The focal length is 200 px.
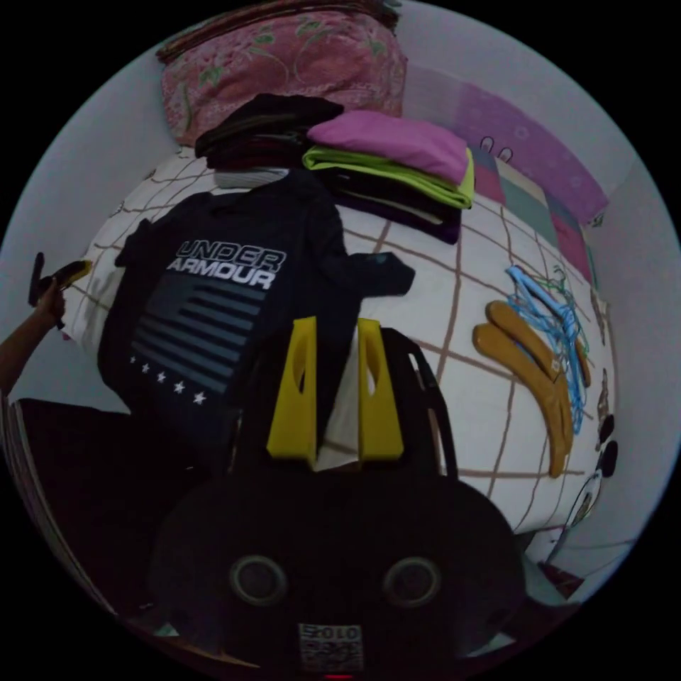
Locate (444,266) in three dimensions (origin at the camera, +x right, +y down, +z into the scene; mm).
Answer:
(304, -228, 493)

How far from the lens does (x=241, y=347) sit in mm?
404

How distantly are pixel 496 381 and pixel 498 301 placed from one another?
0.715ft

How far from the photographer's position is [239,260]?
1.487 feet

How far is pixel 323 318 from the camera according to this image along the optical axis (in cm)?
42.1

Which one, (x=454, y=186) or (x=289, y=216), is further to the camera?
(x=289, y=216)

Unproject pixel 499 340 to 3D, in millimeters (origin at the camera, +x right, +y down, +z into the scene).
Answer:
(416, -17, 414)

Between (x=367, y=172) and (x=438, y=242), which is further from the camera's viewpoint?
(x=438, y=242)

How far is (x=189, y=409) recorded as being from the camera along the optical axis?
0.36 meters

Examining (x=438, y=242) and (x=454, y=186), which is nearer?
(x=454, y=186)

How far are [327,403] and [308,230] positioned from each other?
430 mm

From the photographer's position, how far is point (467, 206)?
0.36 m

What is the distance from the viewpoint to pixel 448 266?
494 mm

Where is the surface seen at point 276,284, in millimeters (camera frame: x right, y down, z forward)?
(-143, -146, 439)

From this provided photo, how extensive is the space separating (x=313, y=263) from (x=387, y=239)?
0.23m

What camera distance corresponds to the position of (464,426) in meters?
0.38

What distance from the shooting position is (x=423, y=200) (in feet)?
1.37

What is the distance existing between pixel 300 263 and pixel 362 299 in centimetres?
17.4

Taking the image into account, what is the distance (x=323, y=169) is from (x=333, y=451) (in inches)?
27.50

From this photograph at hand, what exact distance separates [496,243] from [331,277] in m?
0.66

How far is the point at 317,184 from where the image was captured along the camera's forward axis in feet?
1.53
